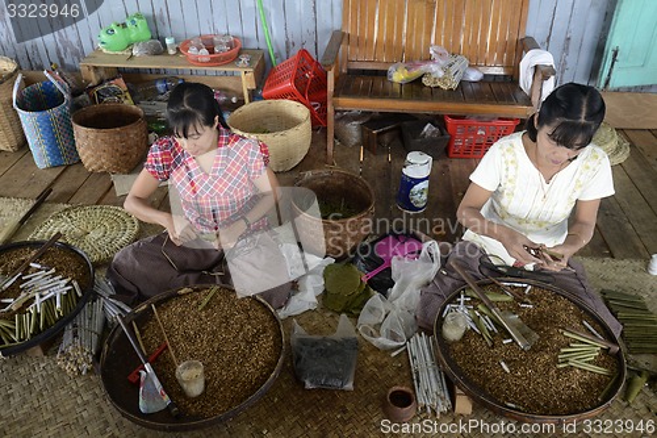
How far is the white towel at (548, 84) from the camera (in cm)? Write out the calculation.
Edge pixels: (540, 48), (540, 100)
Actual size ~ 34.0 cm
Apparent size = 100 - 48 = 52 px
Focal length ~ 540 px
Distance = focal length * actual size / apparent size = 540 * 34.0 / 52 = 353.1 cm
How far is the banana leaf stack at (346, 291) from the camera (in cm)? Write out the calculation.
Edge pixels: (346, 262), (347, 313)
Actual size ~ 24.8 cm
Apparent size = sqrt((347 - 346)**2 + (313 - 262)**2) = 51 px
Distance = focal length * actual size / apparent size = 540 * 24.8 / 51 = 262.6 cm
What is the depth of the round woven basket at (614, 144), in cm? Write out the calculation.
Edge pixels: (599, 128), (625, 160)
Actual size ~ 30.1 cm
Apparent size = sqrt((625 - 599)**2 + (160 - 128)**2) = 41 px
Distance = focal length * actual size / apparent size = 540 * 30.1 / 41 = 396.4 cm
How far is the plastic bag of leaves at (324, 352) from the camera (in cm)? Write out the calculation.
Edge pixels: (342, 314), (341, 390)
Actual size ~ 31.8 cm
Apparent size = sqrt((342 - 341)**2 + (390 - 314)**2) = 76 px
Distance = focal length * actual size / apparent size = 540 * 31.8 / 76 = 225.9 cm
